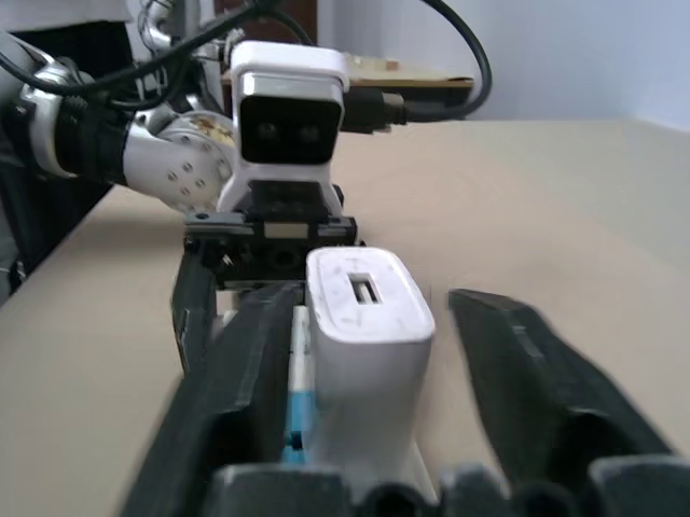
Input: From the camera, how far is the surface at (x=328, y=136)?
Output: 0.184 meters
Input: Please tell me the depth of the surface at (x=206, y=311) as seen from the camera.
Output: 0.148 meters
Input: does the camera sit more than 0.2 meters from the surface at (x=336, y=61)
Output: no
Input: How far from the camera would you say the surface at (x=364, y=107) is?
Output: 0.187 meters
